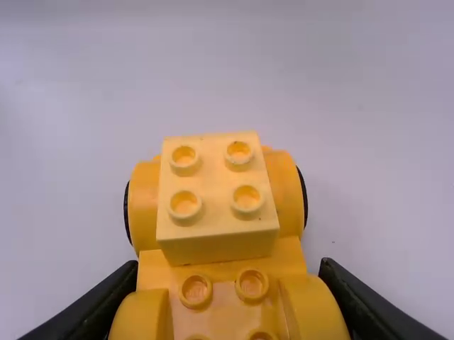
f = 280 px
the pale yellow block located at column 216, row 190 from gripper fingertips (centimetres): 3.7
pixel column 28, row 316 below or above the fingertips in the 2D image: below
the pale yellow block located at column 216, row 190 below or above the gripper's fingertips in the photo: above
